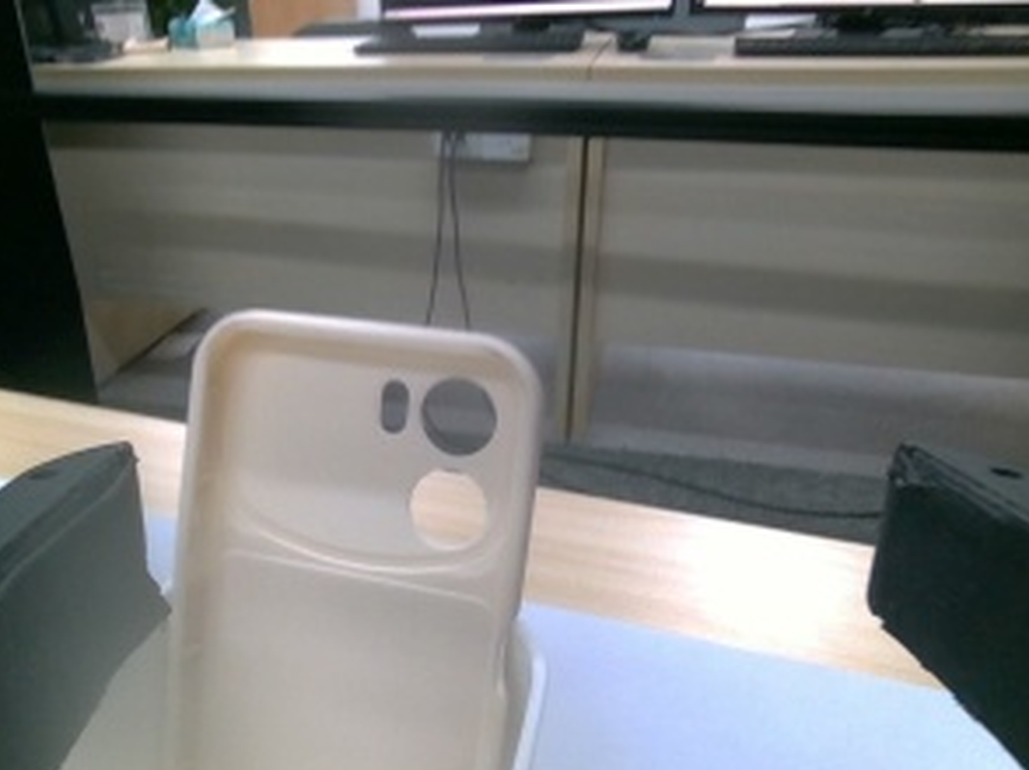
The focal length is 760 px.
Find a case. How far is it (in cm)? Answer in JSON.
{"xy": [348, 614], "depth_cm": 18.3}
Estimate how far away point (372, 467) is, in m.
0.18
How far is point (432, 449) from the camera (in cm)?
17.4
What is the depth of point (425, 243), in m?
1.43
